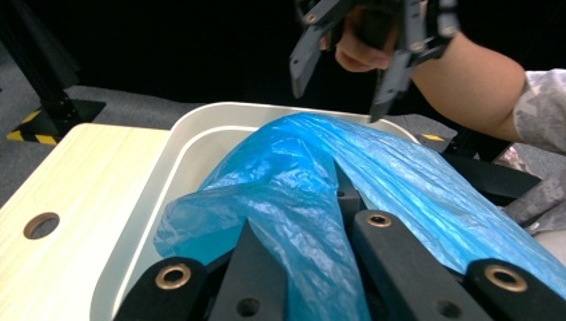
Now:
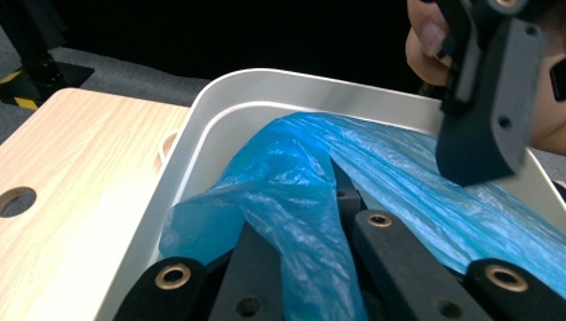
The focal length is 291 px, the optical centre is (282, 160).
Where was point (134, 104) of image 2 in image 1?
[141, 133]
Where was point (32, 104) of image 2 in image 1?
[51, 140]
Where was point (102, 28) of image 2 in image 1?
[111, 65]
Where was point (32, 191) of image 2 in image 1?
[56, 216]
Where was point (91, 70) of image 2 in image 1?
[103, 104]
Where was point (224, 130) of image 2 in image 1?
[200, 150]
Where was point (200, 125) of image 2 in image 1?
[179, 148]
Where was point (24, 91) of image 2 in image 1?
[44, 128]
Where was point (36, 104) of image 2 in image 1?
[55, 140]
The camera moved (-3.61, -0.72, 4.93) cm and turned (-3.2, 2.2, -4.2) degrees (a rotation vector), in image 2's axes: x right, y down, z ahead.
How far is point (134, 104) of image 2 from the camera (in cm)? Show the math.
Same point in image 1: (141, 133)
Lens distortion: small
Without the rotation = (141, 133) rotated by (3.2, -2.2, 4.2) degrees = (129, 105)
Disparity in x = 129 − 134 = -5 px, too small to triangulate
Depth ≈ 55.0 cm
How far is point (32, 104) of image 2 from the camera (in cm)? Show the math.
Same point in image 1: (51, 140)
Lens distortion: small
Without the rotation = (51, 140) rotated by (3.2, -2.2, 4.2) degrees = (33, 105)
Disparity in x = 33 − 32 = 1 px, too small to triangulate
Depth ≈ 133.9 cm
